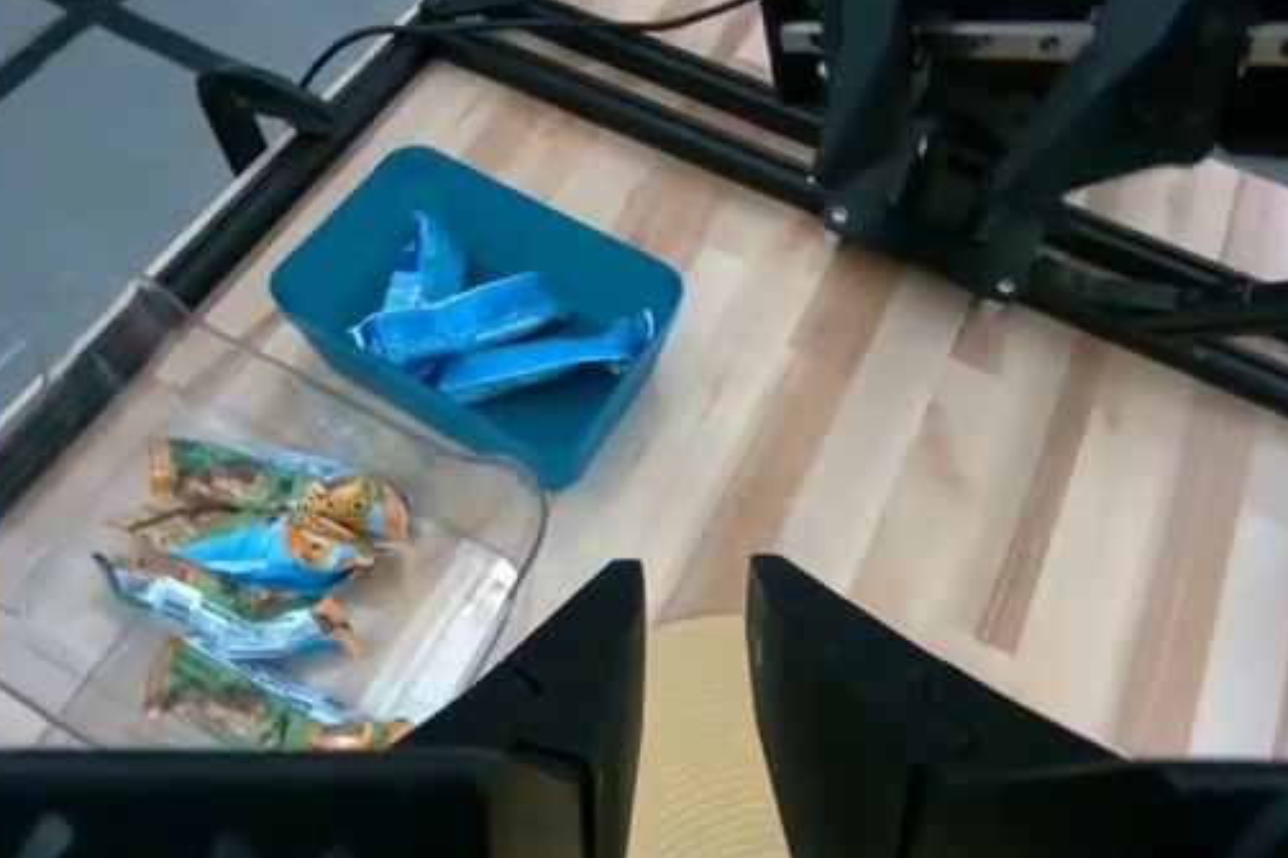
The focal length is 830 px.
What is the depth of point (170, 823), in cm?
3.4
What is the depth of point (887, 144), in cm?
26.8
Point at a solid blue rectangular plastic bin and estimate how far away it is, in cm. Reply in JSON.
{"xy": [544, 423], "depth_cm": 45.8}
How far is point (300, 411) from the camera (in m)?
0.461
